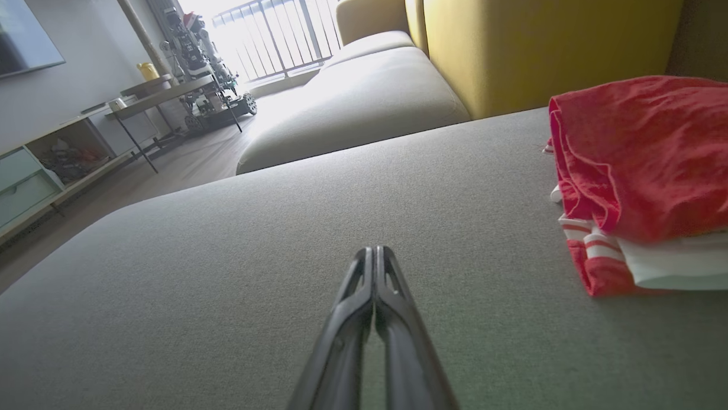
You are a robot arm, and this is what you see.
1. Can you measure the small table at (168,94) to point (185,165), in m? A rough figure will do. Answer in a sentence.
The direct distance between the small table at (168,94) and point (185,165) works out to 0.5 metres.
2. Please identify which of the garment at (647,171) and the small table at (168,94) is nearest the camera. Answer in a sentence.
Looking at the garment at (647,171) and the small table at (168,94), what sits nearer the lens is the garment.
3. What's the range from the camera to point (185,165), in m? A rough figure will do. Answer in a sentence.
The estimated depth of point (185,165) from the camera is 2.1 metres.
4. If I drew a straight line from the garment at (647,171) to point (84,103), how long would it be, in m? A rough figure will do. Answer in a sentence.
Measured point to point, the garment at (647,171) and point (84,103) are 3.4 metres apart.
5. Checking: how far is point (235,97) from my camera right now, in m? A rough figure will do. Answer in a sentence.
Point (235,97) is at a depth of 3.0 metres.
